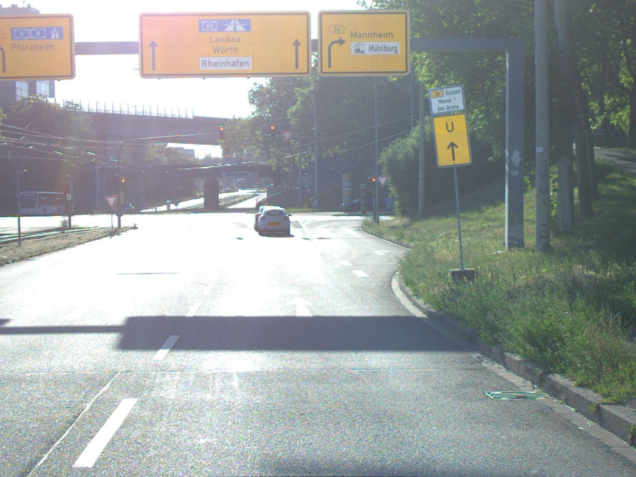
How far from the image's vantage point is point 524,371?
1303 cm

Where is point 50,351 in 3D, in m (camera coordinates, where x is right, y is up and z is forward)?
(-2.96, -1.24, 15.06)

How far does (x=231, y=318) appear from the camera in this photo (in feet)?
64.7

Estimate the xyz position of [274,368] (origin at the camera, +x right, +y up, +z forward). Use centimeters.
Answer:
(-44, -128, 1347)

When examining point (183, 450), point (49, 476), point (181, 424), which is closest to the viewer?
point (49, 476)

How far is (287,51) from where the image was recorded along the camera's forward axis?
3574cm

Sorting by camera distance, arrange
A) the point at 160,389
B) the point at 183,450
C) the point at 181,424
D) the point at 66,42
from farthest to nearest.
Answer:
the point at 66,42
the point at 160,389
the point at 181,424
the point at 183,450

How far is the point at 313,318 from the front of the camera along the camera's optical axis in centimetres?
1972

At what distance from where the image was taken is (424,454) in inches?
340

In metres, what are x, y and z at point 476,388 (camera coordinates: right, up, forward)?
(1.40, -1.32, 12.06)

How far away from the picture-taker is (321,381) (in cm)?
1264

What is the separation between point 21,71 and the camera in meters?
35.6

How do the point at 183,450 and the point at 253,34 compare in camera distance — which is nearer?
the point at 183,450

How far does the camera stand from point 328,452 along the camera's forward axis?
28.3ft

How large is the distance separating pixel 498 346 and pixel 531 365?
1.80 metres

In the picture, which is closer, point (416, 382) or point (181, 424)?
point (181, 424)

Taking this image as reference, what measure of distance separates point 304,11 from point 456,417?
87.3ft

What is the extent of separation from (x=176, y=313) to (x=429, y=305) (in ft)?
14.1

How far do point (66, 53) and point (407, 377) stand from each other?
2483cm

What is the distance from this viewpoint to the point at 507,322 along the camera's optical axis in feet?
48.6

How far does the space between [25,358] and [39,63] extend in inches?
884

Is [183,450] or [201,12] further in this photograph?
[201,12]

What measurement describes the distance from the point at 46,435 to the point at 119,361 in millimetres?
4553
